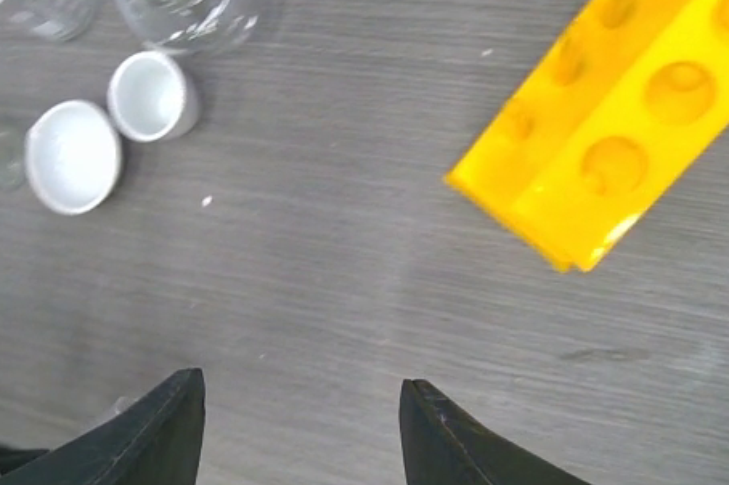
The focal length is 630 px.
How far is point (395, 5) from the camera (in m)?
0.328
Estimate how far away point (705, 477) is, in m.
0.311
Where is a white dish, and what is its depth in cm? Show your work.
Pixel: (74, 156)
Edge pixels: (73, 100), (73, 214)
Size in the image = 214 − 100 = 114 px
Actual size ≈ 6.6 cm
Distance from the camera = focal length × actual size ÷ size in the image = 630 × 6.6 ÷ 114 = 36.5 cm
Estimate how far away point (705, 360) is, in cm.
30.5
